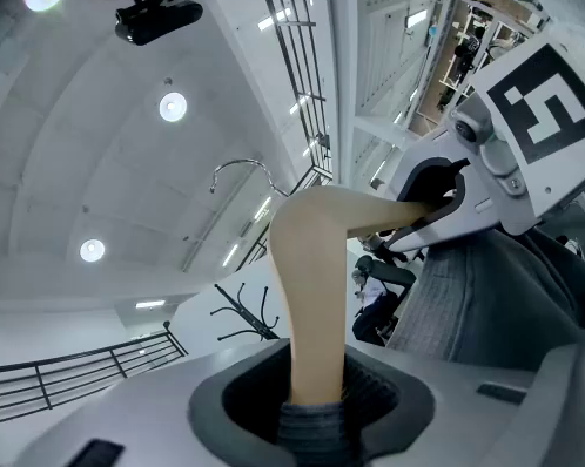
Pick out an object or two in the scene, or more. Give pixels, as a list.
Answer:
- black branching coat rack (243,306)

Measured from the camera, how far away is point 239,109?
4495mm

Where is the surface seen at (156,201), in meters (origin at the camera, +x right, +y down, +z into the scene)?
(-3.659, -0.945, 4.240)

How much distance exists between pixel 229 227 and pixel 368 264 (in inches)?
257.45

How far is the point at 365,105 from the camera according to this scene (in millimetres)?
2615

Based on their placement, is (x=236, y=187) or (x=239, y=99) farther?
(x=236, y=187)

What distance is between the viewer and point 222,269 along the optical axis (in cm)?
787.7

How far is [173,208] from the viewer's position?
15.710ft

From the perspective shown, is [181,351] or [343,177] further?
[343,177]

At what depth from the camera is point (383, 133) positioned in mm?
2394

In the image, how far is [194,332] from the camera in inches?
126.44

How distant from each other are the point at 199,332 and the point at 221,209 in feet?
14.31

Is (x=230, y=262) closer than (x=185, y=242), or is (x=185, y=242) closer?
(x=185, y=242)

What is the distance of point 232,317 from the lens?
10.156 feet

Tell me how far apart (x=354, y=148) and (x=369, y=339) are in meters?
3.62

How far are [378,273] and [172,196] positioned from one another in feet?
17.75

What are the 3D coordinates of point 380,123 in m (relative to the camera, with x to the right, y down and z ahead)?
(1.305, -1.737, 2.369)

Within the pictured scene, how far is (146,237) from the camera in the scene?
4.39 meters
